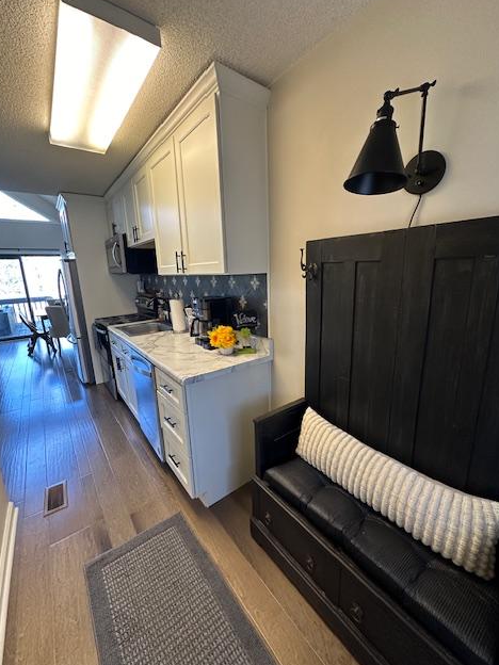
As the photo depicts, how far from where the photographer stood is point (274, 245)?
1.73 metres

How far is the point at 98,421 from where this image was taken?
111 inches

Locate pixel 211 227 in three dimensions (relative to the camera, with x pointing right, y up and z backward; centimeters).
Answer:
(-23, 63, -160)

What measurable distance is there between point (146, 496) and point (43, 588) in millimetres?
629

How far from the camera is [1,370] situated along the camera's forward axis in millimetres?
4509

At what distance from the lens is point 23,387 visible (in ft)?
12.3

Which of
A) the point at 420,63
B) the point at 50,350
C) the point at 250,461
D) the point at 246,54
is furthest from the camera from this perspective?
the point at 50,350

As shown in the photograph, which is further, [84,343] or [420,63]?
[84,343]

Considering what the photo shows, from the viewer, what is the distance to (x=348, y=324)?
1328 millimetres

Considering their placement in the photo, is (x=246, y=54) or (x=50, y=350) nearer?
(x=246, y=54)

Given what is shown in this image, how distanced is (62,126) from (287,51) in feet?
4.64

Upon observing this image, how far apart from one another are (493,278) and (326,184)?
0.88m

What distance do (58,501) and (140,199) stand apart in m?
2.46

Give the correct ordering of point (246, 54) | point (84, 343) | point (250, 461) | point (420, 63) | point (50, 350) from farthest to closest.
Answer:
point (50, 350), point (84, 343), point (250, 461), point (246, 54), point (420, 63)

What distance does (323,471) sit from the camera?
134 centimetres

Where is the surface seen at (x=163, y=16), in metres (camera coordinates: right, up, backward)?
(-0.34, 1.27, -1.07)

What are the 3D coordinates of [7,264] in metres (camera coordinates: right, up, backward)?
(-5.66, 1.59, -6.28)

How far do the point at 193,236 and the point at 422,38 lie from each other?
4.43 feet

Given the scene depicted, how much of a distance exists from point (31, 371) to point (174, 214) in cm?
422

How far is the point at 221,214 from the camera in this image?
152 centimetres

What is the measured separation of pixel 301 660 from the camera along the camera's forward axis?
1058 millimetres

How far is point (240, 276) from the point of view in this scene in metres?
2.07

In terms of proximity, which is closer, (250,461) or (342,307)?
(342,307)
